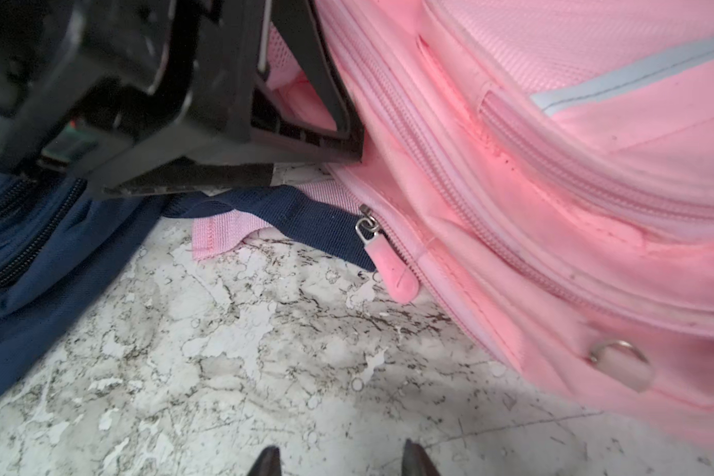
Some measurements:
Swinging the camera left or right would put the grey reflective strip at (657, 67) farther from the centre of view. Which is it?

left

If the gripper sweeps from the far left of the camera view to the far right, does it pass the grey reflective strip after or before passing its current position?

after

